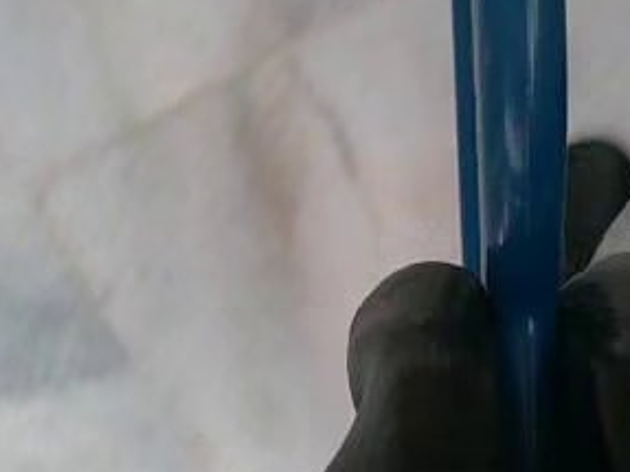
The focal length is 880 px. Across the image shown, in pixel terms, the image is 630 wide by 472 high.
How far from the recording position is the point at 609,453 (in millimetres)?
64

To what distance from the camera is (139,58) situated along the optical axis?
601 millimetres

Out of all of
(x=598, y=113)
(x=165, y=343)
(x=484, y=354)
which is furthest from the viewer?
(x=165, y=343)

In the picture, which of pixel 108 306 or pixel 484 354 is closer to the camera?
pixel 484 354

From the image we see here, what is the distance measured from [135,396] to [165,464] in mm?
52

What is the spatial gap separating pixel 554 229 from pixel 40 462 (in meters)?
0.622

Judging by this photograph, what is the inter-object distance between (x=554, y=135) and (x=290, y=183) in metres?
0.506

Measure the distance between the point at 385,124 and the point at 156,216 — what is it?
16.4 centimetres

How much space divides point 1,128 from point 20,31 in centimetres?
6.5

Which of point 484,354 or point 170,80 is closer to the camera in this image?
point 484,354

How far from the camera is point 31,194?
2.054ft

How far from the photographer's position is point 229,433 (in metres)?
0.610

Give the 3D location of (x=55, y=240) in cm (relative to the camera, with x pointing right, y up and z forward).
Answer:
(-17.0, -0.4, 62.6)

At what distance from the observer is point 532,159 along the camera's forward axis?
3.27 inches

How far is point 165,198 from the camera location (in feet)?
1.990

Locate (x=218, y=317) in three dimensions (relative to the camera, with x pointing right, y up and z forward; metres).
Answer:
(-0.062, -0.055, 0.605)

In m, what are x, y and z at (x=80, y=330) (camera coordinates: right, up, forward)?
(-0.157, -0.066, 0.631)

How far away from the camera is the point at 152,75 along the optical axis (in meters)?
0.601

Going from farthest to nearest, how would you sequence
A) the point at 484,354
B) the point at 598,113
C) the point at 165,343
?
the point at 165,343 → the point at 598,113 → the point at 484,354

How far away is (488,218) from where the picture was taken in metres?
0.085

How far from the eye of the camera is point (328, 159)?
581mm

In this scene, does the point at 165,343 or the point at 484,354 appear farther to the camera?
the point at 165,343

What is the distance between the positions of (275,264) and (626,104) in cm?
24.9
